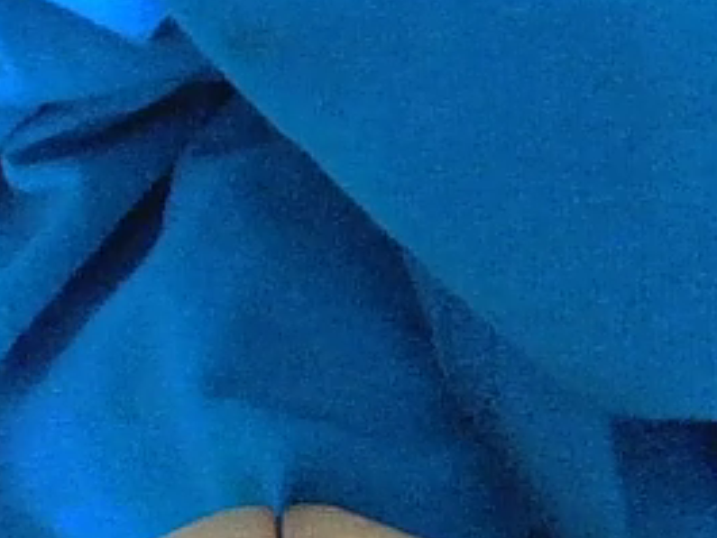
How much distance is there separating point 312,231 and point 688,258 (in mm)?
43

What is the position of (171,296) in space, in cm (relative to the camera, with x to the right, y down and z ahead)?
(-2.0, 0.3, 11.1)

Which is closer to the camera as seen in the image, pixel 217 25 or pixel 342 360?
pixel 217 25

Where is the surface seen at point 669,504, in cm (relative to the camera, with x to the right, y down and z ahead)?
(2.6, 2.0, 9.5)

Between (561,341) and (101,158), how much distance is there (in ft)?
0.195

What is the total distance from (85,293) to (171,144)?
0.020 metres

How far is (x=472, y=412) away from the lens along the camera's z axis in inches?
4.06

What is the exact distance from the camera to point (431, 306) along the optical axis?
0.104 m

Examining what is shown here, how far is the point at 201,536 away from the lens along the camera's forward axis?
0.279ft

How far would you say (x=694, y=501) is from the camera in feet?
0.314

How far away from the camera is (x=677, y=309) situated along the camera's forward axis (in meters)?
0.083

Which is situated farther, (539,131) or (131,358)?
(131,358)

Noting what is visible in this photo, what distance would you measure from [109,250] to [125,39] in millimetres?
27

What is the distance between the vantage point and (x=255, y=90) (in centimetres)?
8.6

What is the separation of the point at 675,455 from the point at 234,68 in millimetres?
50

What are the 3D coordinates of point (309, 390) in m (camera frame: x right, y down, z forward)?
(-0.005, 0.012, 0.104)

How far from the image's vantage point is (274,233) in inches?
4.43

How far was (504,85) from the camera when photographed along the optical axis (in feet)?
0.268

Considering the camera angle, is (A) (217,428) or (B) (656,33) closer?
(B) (656,33)

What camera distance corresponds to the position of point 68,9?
10.8 centimetres
